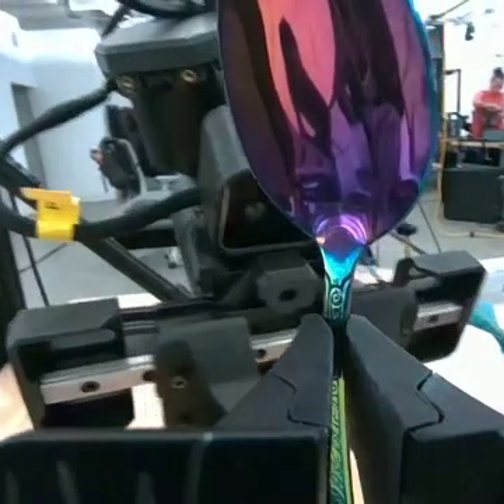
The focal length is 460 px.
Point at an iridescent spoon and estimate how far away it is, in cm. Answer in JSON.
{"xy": [325, 58], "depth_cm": 8.3}
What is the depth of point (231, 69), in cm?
8.6
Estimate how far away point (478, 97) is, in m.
4.736
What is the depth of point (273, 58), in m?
0.084
